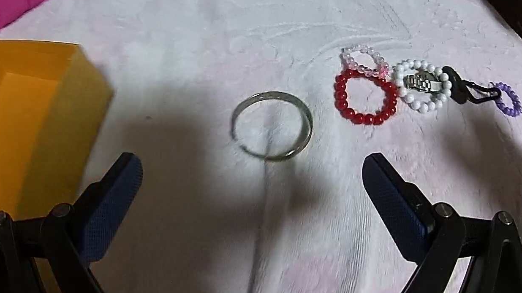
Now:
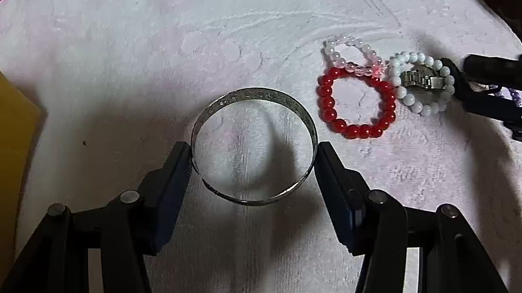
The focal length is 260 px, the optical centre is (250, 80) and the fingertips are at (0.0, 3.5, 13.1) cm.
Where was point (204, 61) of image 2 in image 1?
[247, 59]
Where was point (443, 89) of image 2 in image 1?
[440, 91]
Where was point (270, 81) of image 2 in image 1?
[299, 77]
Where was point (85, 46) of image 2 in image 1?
[147, 42]
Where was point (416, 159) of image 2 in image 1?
[411, 145]
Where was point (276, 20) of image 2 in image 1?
[305, 30]
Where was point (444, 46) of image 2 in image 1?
[450, 56]
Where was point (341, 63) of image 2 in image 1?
[354, 66]
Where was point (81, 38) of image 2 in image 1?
[142, 35]
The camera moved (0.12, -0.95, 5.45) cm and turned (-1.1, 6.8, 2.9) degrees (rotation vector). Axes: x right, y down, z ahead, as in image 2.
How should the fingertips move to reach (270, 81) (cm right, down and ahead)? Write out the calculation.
Same point in image 1: (299, 77)
Lens distortion: small
With the camera's turn undone = (299, 77) rotated by (1.1, -6.8, -2.9) degrees = (267, 70)
Shift in y = 70 - 81 = -11 px
Pixels from centre = 70 - 80 = -10 px
Depth = (focal length × move down - pixels from centre × move ahead) / shift = (260 × (-0.95) - (-10) × 5.45) / (-11) = (-247 - (-54.5)) / (-11) = -192.5 / (-11) = 17.5 cm
Right of the camera = (x - centre x) × depth / focal length = (270 - 250) × 17.5 / 260 = 1.3 cm
Down from the camera = (y - centre y) × depth / focal length = (81 - 80) × 17.5 / 260 = 0.1 cm
From the fingertips = (right, down, depth) - fingertips = (1.3, 0.1, 17.5) - (0.0, 3.5, 13.1) = (1.3, -3.4, 4.4) cm
Between the fingers? no
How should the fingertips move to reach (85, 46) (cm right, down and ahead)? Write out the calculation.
Same point in image 1: (147, 42)
Lens distortion: too large to triangulate
Depth by eye ≈ 19.9 cm
Right of the camera ≈ -14.9 cm
Down from the camera ≈ -3.1 cm
From the fingertips = (right, down, depth) - fingertips = (-14.9, -3.1, 19.9) - (0.0, 3.5, 13.1) = (-14.9, -6.6, 6.8) cm
Between the fingers? no
